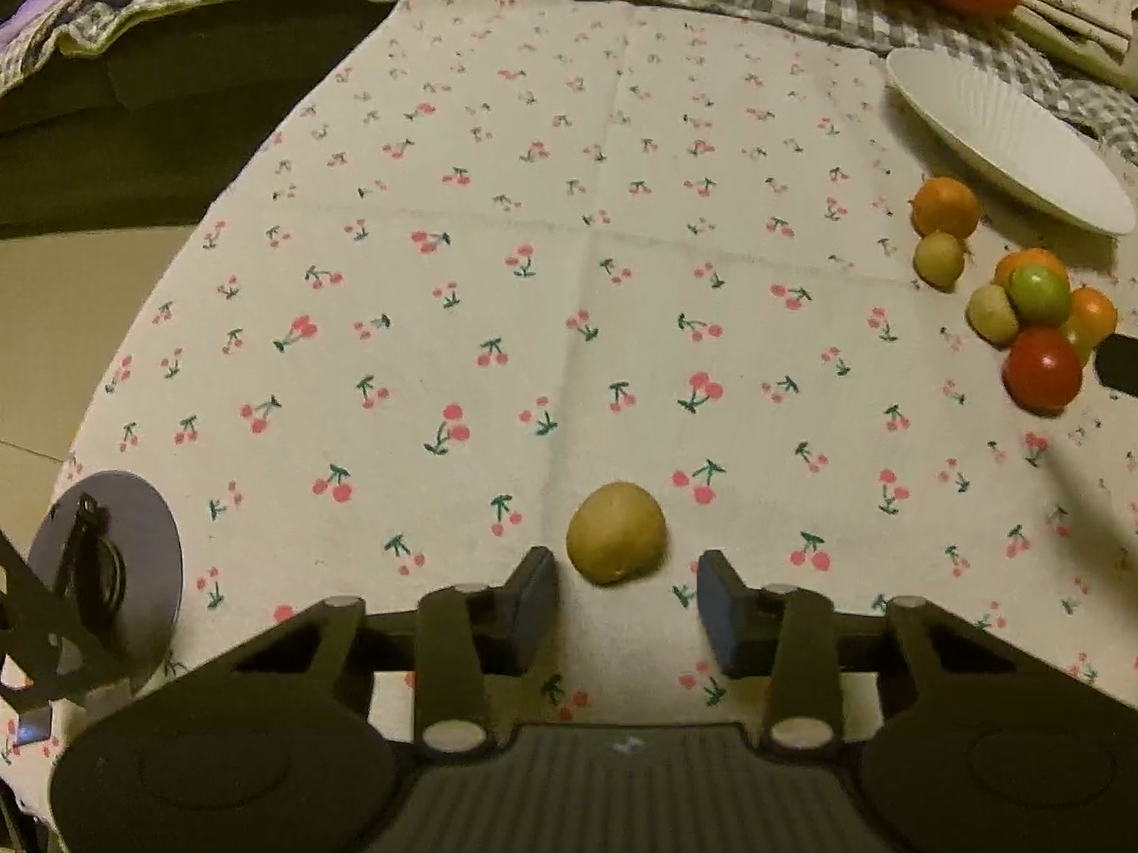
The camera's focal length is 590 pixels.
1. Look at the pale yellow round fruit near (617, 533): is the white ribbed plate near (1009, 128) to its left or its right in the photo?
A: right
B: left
A
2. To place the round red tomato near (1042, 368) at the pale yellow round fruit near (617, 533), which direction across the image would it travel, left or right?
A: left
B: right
A
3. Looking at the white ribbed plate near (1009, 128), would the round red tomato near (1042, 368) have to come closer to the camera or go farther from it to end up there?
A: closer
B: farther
B
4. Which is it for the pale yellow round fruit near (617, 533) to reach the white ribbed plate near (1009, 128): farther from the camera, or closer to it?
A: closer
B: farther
B
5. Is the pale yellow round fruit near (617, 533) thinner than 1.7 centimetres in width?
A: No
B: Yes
A
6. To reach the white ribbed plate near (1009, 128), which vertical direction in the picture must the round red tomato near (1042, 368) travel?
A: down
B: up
B
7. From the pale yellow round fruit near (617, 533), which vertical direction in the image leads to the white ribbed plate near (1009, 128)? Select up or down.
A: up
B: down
A
